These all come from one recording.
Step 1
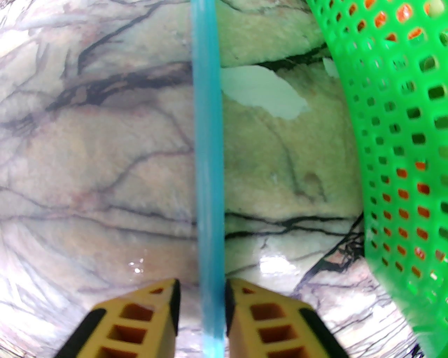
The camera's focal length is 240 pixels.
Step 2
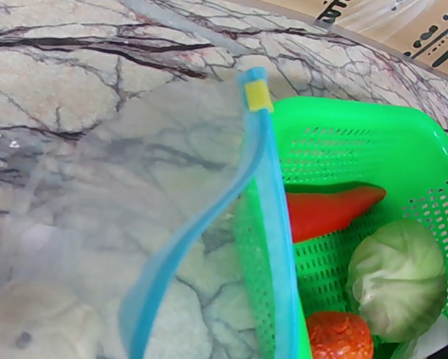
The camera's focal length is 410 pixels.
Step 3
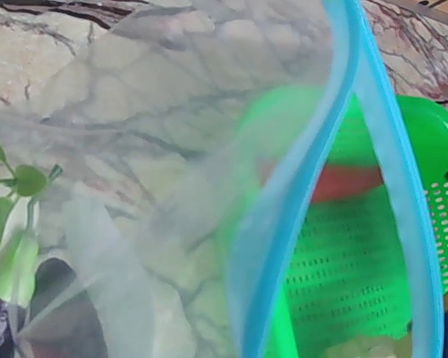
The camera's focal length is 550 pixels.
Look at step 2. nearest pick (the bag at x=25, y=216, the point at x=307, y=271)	bag at x=25, y=216
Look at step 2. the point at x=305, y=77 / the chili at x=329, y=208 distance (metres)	0.176
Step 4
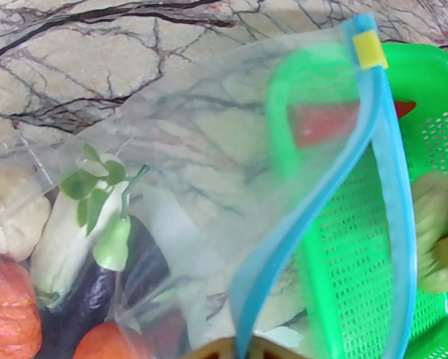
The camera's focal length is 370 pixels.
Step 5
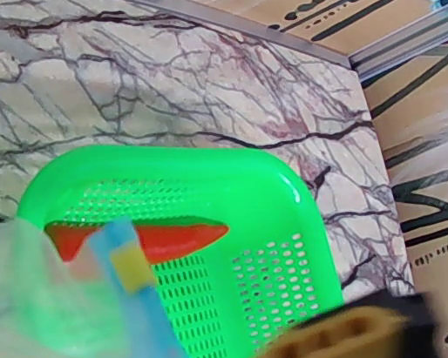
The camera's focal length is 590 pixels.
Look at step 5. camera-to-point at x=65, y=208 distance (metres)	0.350
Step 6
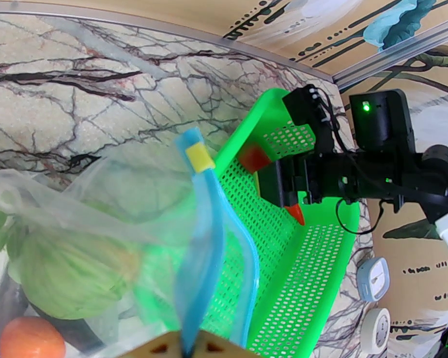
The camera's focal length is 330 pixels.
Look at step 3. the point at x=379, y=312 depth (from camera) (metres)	0.464
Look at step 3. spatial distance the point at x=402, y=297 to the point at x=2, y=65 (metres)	0.398
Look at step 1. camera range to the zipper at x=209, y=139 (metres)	0.097
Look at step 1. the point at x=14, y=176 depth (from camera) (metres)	0.098
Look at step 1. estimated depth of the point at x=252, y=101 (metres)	0.097
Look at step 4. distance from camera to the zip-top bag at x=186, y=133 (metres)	0.321
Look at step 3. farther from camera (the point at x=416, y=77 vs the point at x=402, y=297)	point at x=416, y=77
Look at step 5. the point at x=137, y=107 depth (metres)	0.504
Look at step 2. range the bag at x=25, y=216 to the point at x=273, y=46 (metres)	0.317
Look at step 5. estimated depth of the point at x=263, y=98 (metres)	0.646
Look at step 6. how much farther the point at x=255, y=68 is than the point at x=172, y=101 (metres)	0.140
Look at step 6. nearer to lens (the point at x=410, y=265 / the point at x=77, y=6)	point at x=77, y=6
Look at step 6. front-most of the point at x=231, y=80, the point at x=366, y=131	point at x=366, y=131
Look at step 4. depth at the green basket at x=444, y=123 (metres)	0.351
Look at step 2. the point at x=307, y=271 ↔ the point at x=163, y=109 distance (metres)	0.179
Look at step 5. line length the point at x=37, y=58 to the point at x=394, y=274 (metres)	0.525
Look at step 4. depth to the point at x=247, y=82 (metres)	0.343
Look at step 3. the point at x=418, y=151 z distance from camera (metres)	0.477
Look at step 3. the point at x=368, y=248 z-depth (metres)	0.479
